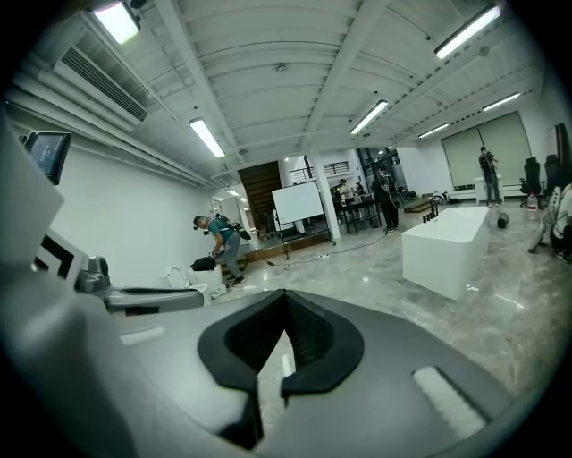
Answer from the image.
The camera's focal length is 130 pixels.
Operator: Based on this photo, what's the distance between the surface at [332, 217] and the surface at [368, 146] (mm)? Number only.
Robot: 2850
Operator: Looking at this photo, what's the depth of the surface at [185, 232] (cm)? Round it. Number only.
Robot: 263
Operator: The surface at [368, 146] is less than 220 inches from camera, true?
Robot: yes
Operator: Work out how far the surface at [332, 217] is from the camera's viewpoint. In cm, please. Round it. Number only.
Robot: 357
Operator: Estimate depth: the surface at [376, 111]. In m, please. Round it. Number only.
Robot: 1.77
